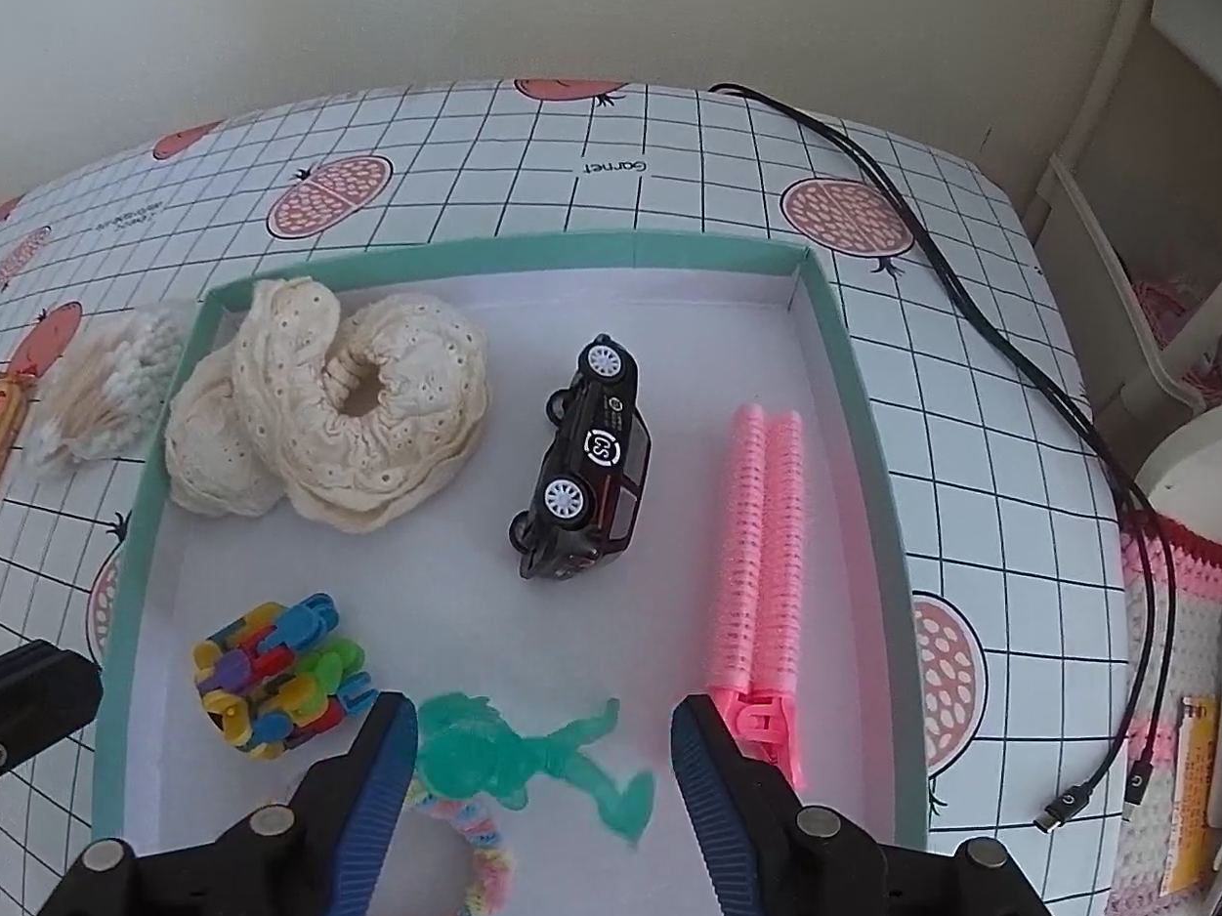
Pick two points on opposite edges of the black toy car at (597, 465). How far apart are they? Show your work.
Real size ≈ 2.7 cm
Edges: (548, 451), (644, 479)
Size in pixels = √((644 − 548)² + (479 − 451)²) = 100 px
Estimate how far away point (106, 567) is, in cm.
19.3
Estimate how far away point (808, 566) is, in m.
0.166
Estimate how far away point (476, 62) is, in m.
0.328
